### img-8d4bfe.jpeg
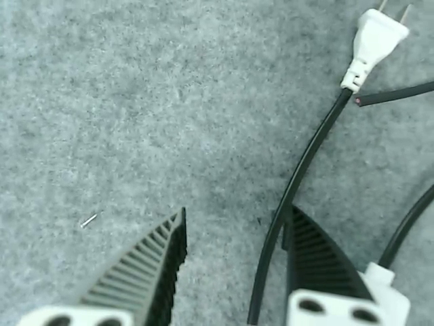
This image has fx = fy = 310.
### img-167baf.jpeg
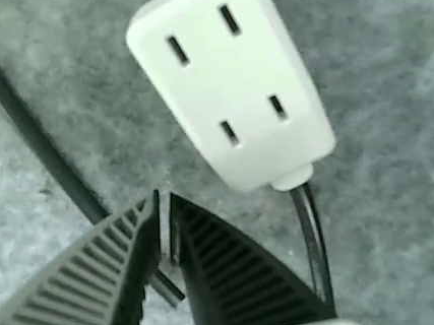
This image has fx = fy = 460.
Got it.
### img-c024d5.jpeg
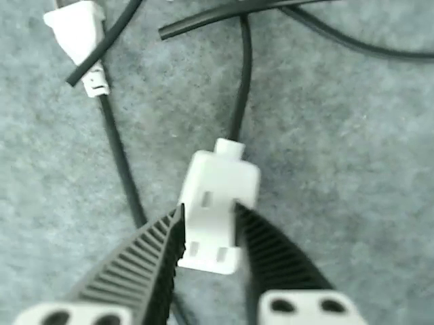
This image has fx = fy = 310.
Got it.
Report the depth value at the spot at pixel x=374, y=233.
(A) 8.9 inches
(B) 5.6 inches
B

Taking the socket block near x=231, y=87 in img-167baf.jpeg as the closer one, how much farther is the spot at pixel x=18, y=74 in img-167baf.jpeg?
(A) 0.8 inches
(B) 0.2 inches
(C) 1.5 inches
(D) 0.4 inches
A

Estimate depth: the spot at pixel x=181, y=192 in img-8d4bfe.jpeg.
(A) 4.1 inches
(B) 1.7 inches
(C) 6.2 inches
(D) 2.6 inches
C

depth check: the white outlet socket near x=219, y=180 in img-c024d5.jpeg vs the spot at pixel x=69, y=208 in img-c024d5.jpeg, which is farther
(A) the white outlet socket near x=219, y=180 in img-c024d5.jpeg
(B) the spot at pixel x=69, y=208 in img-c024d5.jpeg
B

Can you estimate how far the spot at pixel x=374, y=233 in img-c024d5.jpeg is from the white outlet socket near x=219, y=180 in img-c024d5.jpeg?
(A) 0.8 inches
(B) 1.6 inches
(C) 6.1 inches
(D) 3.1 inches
D

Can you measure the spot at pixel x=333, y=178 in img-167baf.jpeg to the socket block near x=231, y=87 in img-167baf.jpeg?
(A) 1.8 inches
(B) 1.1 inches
A

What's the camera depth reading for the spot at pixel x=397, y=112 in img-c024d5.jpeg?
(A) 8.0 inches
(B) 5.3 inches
B

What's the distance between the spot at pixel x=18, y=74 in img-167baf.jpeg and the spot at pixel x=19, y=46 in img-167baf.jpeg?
0.3 inches

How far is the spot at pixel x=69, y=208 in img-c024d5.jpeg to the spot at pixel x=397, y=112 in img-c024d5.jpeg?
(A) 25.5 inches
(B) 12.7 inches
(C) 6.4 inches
C

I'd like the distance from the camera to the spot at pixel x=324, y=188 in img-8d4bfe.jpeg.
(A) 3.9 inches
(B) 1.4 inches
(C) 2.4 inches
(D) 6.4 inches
D

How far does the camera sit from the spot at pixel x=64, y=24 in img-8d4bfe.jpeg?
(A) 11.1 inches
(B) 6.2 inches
B

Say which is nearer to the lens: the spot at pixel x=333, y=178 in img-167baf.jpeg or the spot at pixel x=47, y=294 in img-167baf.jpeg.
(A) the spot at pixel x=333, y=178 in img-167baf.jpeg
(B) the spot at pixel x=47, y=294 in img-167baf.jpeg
B

